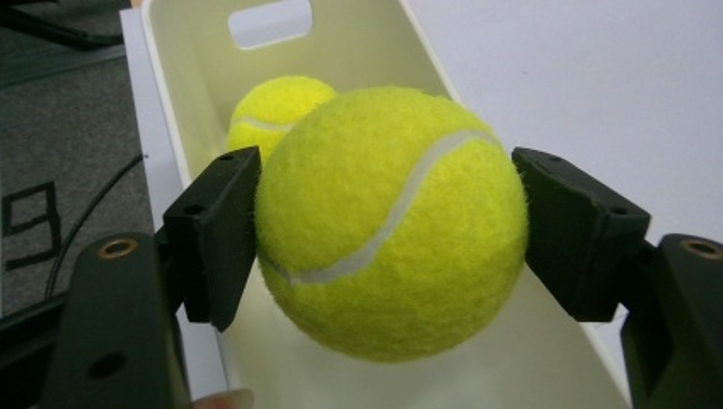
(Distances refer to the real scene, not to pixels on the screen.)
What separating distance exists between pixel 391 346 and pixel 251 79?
165mm

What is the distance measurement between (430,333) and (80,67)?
1.405 metres

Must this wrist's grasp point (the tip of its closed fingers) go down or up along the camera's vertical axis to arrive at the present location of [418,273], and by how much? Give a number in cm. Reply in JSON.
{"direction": "down", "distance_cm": 1.9}

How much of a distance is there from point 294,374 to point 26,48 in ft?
4.809

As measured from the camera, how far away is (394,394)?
18.1cm

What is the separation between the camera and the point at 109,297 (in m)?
0.060

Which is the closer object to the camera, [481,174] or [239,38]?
[481,174]

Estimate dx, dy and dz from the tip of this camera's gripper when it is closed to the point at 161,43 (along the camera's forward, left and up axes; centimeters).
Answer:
(3.4, 8.2, 5.8)

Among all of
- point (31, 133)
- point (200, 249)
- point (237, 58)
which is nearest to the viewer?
point (200, 249)

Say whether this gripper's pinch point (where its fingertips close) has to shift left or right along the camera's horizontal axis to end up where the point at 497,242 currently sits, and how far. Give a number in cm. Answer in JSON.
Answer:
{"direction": "right", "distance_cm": 2.4}

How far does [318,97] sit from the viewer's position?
0.166 meters

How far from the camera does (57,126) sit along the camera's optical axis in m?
1.025

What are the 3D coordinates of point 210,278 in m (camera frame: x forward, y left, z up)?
(0.077, 0.031, -0.015)

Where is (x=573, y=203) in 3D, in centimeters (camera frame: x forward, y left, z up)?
(8.2, -4.7, 0.0)

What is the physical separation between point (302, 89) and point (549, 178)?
114mm

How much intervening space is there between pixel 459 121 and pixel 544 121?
0.619 ft

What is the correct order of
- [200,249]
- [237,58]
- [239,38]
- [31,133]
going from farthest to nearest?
[31,133] → [239,38] → [237,58] → [200,249]

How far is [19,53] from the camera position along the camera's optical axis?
43.66 inches

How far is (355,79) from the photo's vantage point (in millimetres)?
201

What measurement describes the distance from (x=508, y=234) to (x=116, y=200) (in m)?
1.090

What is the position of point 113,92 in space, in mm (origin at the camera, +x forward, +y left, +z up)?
(1075, 727, 328)

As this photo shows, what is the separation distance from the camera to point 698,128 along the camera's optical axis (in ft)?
0.798

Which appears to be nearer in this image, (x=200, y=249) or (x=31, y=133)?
(x=200, y=249)

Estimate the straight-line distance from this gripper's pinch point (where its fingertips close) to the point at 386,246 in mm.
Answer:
35

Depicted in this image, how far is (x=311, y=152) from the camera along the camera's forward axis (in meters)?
0.082

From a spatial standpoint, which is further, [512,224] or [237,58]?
[237,58]

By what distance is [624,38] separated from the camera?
272 mm
